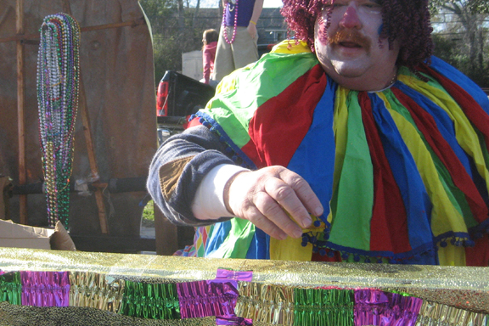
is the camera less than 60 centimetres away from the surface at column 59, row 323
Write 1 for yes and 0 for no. 0
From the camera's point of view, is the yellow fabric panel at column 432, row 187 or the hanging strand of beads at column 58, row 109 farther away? My answer is the hanging strand of beads.
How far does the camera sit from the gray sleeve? 137 centimetres.
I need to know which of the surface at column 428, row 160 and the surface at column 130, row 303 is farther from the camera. The surface at column 428, row 160 is the more distant one.
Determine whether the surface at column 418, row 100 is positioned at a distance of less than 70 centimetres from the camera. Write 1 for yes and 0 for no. 0
